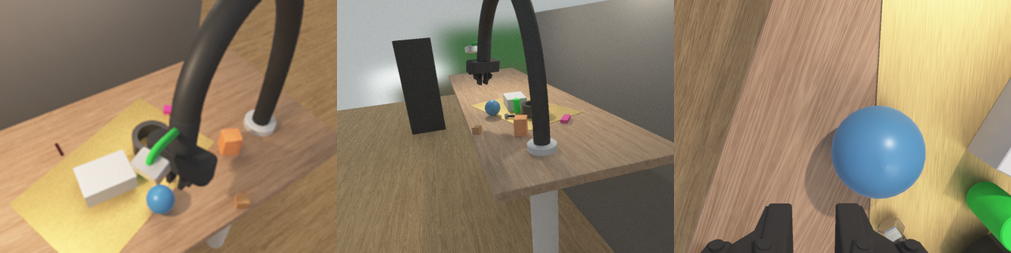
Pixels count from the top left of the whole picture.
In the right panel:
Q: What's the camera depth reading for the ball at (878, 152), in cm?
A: Approximately 19.9 cm.
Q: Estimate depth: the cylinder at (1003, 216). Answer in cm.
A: Approximately 21.2 cm.
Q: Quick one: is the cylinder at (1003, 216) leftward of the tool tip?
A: No.
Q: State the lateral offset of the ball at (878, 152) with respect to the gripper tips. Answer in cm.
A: 4.0 cm to the right.
